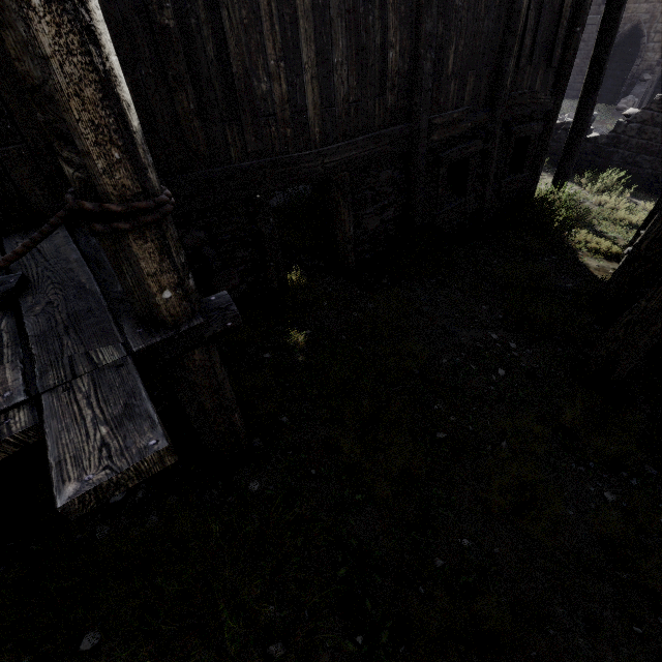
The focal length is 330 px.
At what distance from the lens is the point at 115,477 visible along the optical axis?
1.59m

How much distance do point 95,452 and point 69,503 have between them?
231 millimetres

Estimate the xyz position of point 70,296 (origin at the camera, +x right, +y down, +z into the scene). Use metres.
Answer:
(-1.93, -0.26, 2.46)

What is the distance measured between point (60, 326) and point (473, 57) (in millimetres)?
7203

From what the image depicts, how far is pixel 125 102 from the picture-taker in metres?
1.64

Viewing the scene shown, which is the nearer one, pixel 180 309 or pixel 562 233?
pixel 180 309

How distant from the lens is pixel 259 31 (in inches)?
145

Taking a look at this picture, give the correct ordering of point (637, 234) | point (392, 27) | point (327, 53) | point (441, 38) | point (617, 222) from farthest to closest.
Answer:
1. point (617, 222)
2. point (637, 234)
3. point (441, 38)
4. point (392, 27)
5. point (327, 53)

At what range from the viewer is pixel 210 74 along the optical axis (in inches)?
141

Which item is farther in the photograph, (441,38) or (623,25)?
(623,25)

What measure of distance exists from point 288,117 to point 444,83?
3.09m

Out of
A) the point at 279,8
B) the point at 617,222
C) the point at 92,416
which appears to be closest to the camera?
the point at 92,416

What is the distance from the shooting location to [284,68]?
4.00 metres

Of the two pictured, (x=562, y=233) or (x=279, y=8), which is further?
(x=562, y=233)

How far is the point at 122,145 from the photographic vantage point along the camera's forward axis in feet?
5.36

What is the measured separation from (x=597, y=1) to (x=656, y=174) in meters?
16.5

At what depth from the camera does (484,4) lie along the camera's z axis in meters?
5.29

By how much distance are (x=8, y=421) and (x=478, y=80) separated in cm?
797

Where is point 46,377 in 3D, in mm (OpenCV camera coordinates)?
(-1695, 274, 1969)

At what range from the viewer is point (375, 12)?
14.2 feet

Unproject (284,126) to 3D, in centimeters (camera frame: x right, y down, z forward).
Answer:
(-60, -266, 430)

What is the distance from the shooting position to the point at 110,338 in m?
2.19

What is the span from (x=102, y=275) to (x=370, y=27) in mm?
4606
